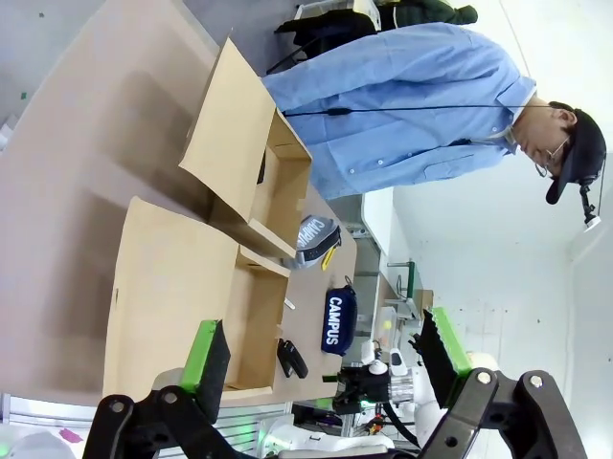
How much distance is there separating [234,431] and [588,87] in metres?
3.111

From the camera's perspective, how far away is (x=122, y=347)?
12.94 inches

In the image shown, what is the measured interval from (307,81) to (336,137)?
17.0 cm

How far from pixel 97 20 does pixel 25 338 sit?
417mm

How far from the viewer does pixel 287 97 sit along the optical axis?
0.775 metres

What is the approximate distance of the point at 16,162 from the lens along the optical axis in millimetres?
281

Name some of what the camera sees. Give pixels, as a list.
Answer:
- yellow knife (328, 256)

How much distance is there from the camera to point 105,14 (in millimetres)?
359

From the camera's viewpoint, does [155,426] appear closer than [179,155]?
Yes

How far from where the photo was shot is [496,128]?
2.445ft

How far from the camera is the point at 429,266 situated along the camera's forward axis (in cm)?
353.9

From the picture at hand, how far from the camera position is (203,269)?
457 mm

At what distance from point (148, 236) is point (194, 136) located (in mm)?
137

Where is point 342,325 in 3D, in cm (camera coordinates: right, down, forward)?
(11.5, 29.0, 108.2)

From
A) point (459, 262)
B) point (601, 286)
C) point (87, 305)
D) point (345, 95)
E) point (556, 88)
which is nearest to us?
point (87, 305)

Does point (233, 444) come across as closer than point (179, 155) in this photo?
No

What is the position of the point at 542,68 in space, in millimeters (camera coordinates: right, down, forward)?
(1785, -1261, 1977)

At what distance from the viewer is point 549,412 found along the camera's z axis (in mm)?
66
